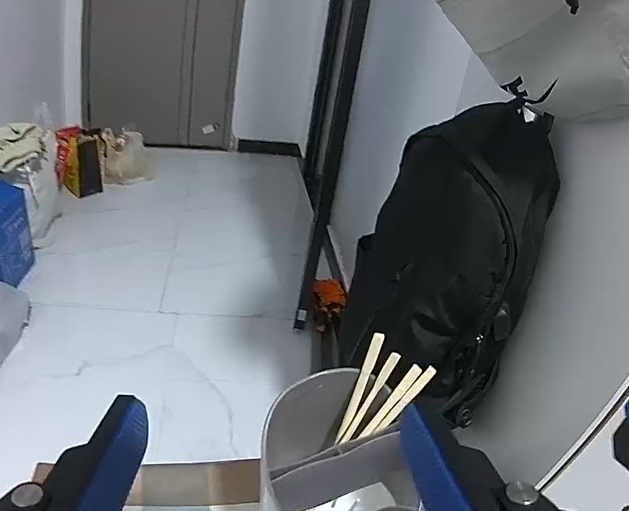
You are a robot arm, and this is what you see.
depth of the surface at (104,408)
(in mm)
Roughly 867 millimetres.
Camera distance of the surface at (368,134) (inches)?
Roughly 48.7 inches.
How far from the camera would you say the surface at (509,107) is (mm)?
Roughly 483 millimetres.
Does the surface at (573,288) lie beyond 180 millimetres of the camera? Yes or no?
Yes.
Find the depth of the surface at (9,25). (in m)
Roughly 1.268 metres.
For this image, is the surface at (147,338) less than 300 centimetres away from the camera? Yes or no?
Yes.
